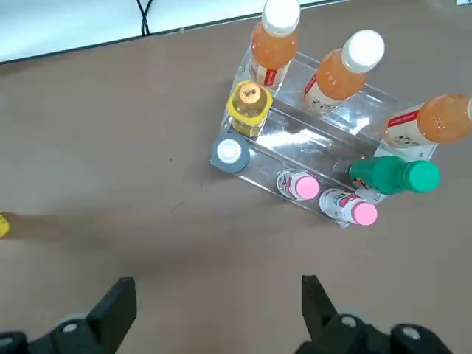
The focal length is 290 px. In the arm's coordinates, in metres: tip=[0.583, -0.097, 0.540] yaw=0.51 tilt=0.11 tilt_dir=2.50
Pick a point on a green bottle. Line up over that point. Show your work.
Green bottle: pixel (391, 175)
Where the gripper would land: (244, 198)
Offset right in the image ≈ 0.232 m
Offset up in the image ≈ 0.054 m
Image right, in the arm's axes = (cos(yaw), sin(yaw)) = (cos(0.51), sin(0.51)) = (0.873, 0.488)
Image up, in the arm's axes = (-sin(yaw), cos(yaw)) = (-0.488, 0.873)
Move = offset right * image right + offset up * image up = 0.232 * (0.873, 0.488) + 0.054 * (-0.488, 0.873) = (0.176, 0.160) m
Target = tip + move = (0.583, -0.097) + (0.176, 0.160) = (0.759, 0.063) m
Distance to move = sqrt(0.176^2 + 0.160^2) = 0.238 m
Lined up already (within 0.02 m)? 0.238 >= 0.02, so no
